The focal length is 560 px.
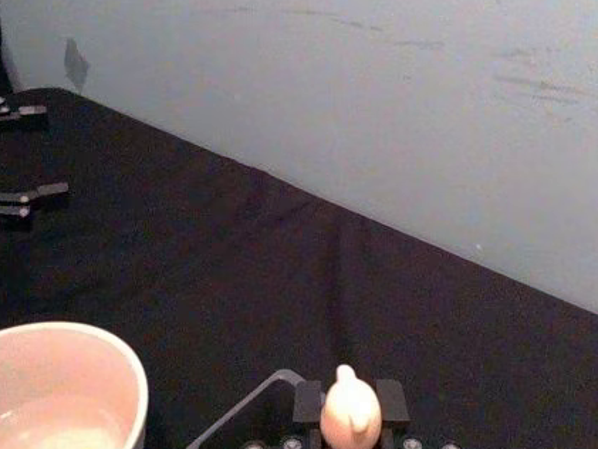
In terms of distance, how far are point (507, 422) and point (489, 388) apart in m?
0.027

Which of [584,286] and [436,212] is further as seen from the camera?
[436,212]

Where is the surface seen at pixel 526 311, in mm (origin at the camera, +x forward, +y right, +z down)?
(418, 173, 67)

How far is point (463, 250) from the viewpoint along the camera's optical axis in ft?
1.587

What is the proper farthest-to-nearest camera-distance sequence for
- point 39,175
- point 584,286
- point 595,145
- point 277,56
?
point 39,175 > point 277,56 > point 584,286 > point 595,145

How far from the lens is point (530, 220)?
427mm

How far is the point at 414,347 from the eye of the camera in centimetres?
39.5

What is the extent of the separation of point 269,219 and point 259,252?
0.164ft

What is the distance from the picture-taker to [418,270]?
0.462 meters

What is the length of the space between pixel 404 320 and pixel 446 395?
71 mm

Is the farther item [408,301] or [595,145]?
[408,301]

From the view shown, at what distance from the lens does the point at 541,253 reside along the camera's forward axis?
1.420 ft

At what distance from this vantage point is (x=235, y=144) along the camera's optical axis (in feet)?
2.079

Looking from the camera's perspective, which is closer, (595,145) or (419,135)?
(595,145)

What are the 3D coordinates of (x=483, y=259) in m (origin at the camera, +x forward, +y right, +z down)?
(0.472, 0.158, 0.030)

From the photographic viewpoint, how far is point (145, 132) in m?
0.702

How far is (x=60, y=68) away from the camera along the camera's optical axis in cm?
83.2

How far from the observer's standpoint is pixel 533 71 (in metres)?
0.376

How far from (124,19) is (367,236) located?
0.409 meters

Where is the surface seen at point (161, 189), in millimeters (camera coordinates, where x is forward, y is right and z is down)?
(584, -142, -36)

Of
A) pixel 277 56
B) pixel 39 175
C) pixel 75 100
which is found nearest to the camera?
pixel 277 56

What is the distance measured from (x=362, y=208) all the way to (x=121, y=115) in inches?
14.98

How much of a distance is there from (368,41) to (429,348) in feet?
0.816
